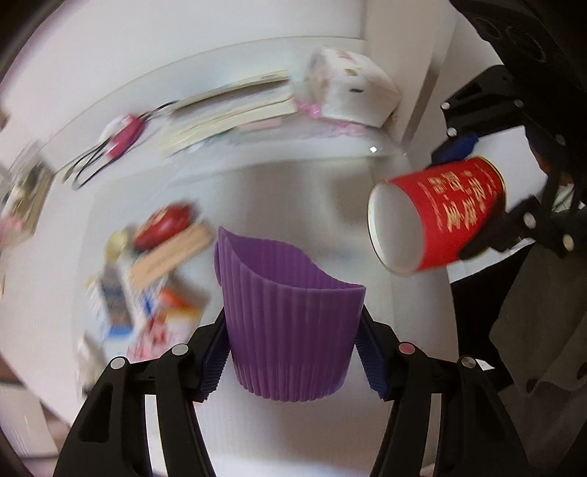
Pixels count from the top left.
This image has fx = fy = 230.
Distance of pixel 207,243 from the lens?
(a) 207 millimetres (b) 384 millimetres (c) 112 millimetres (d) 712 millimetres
a
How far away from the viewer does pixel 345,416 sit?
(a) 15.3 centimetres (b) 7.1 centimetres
a
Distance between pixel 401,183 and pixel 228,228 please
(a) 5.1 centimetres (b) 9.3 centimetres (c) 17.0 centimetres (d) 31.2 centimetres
c
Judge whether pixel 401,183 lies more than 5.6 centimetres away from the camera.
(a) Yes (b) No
a
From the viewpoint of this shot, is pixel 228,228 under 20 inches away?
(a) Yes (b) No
a
